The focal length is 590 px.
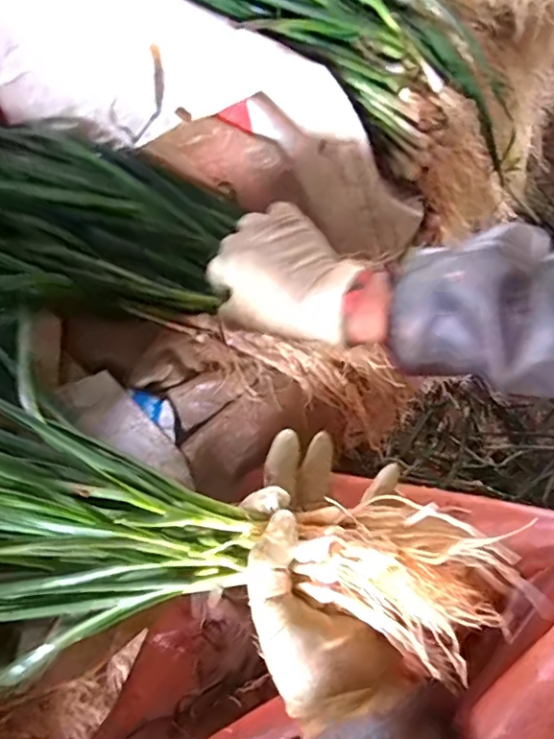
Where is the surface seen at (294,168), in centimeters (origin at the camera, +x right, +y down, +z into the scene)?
(1.8, -17.1, 53.2)

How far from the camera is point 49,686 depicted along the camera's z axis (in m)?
0.43

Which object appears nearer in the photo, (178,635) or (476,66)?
(178,635)

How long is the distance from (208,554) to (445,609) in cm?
13.4

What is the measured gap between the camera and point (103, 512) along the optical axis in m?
0.35

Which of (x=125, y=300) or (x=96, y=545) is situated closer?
(x=96, y=545)

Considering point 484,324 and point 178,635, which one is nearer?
point 484,324

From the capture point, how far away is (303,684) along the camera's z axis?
0.30 m

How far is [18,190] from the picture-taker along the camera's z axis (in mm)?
557

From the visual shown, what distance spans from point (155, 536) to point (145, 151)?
1.186 feet

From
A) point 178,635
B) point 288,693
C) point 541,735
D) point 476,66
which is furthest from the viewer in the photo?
point 476,66

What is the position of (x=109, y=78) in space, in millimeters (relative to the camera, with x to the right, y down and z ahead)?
(-140, -247, 559)

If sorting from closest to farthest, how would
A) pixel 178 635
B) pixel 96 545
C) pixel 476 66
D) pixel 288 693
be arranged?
pixel 288 693
pixel 96 545
pixel 178 635
pixel 476 66

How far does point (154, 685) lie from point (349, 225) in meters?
0.40

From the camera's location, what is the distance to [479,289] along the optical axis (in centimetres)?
35.1

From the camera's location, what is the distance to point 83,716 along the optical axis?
46.9cm

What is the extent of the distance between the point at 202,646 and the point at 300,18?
0.51m

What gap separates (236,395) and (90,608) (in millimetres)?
229

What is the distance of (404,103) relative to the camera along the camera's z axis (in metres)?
0.53

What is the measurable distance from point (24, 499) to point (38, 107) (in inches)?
15.63

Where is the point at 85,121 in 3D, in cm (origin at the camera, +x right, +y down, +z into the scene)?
(-16.8, -22.0, 58.4)

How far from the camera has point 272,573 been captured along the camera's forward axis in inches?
12.00

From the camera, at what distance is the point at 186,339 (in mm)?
545
